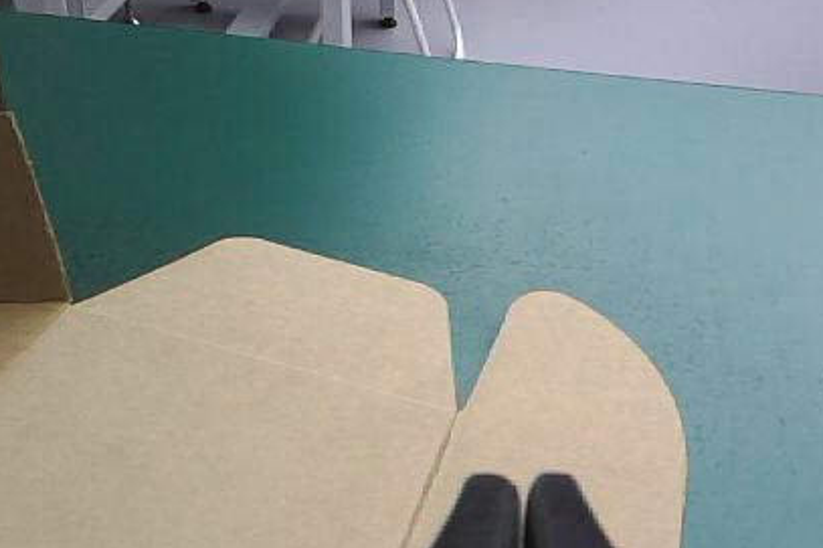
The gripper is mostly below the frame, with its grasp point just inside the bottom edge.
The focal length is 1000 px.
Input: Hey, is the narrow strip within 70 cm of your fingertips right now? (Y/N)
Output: Y.
